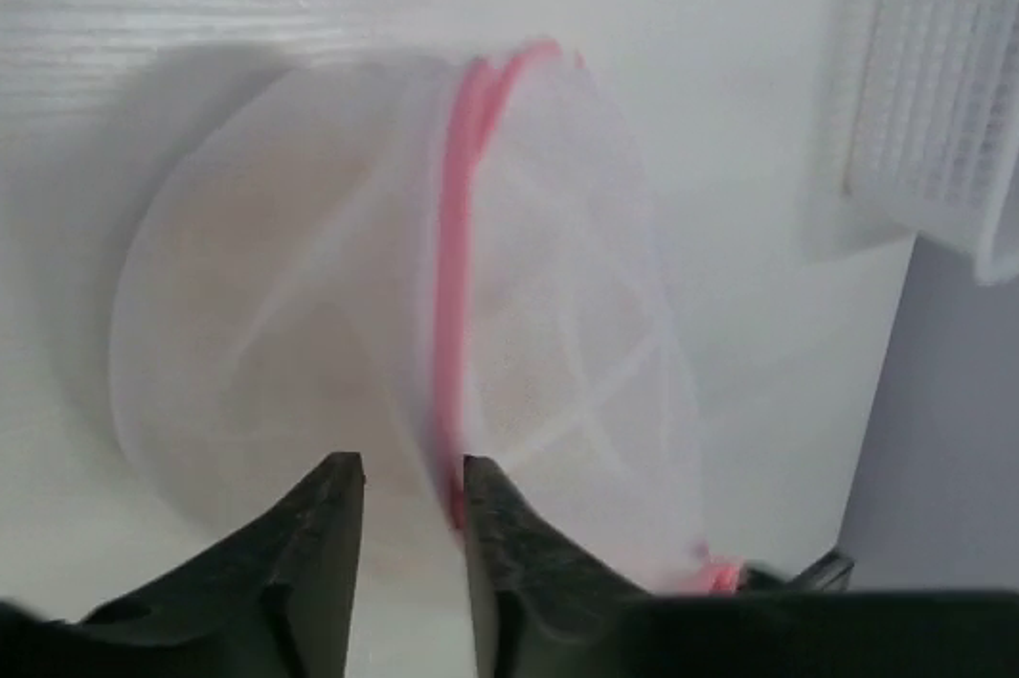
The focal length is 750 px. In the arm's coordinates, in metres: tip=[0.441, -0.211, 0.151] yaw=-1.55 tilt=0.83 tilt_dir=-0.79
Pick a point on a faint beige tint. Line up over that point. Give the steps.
Faint beige tint: pixel (232, 328)
Going straight down, the gripper lands at: (179, 333)
Gap right in the picture ≈ 0.014 m
Gap up in the picture ≈ 0.001 m
Picture right, in the arm's axes = (cos(yaw), sin(yaw)) = (cos(-1.55), sin(-1.55)) = (0.021, -1.000)
Picture up, in the arm's axes = (-sin(yaw), cos(yaw)) = (1.000, 0.021)
Move = gap right * picture right + gap up * picture up = 0.014 * (0.021, -1.000) + 0.001 * (1.000, 0.021) = (0.001, -0.014) m
New position = tip + move = (0.441, -0.211) + (0.001, -0.014) = (0.442, -0.225) m
Distance to move = sqrt(0.001^2 + (-0.014)^2) = 0.014 m
Lined up before the move (within 0.02 m)? 0.014 < 0.02, so yes
